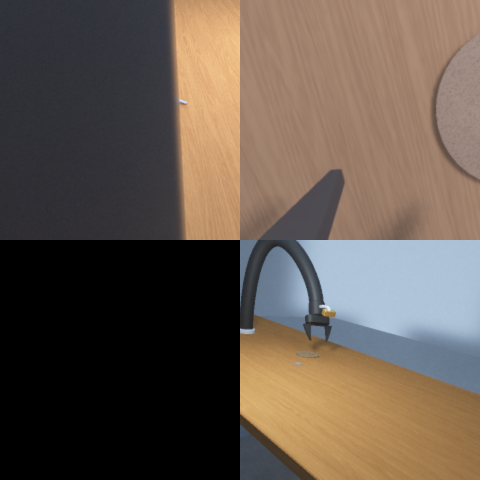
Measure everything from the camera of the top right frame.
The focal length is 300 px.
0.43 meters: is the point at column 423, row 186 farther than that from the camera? no
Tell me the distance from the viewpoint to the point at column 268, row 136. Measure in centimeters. 19.8 centimeters
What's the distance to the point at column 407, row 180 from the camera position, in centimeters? 18.7 centimeters
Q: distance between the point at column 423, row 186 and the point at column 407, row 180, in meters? 0.011 meters
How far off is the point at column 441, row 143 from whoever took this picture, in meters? 0.178 meters
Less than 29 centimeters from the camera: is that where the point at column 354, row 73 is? yes
